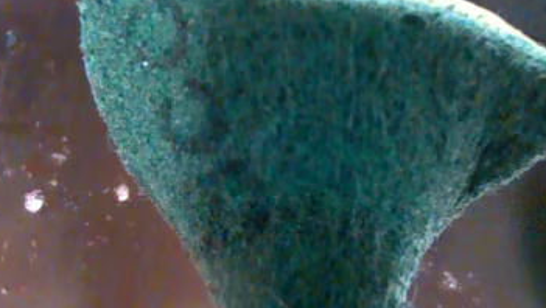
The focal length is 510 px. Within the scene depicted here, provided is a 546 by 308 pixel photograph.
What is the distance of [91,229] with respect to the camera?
0.840 feet

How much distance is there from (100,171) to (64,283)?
0.06 metres

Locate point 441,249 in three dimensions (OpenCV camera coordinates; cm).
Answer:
(8.5, 4.8, 25.3)

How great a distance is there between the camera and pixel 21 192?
0.836ft

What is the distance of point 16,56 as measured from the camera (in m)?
0.25

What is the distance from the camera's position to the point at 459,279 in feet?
0.83

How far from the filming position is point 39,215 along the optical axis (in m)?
0.26

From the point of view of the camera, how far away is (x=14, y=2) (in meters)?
0.25

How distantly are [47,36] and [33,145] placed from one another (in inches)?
2.12

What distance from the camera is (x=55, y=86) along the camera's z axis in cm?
25.2

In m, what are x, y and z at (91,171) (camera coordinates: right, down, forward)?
(-0.089, 0.008, 0.254)

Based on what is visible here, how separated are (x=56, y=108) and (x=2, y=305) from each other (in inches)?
3.92

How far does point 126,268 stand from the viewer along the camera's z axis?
0.26m

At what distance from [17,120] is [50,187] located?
0.04 m

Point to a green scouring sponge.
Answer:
(316, 147)
